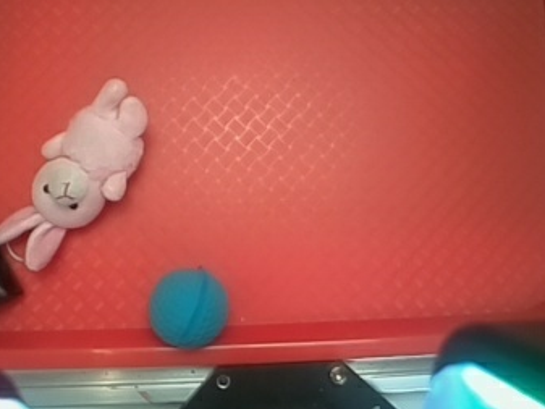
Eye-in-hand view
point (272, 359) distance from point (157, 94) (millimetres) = 161
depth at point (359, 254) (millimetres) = 302
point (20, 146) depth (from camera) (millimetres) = 294
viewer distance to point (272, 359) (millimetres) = 281
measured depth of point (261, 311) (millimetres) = 295
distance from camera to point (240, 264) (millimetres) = 297
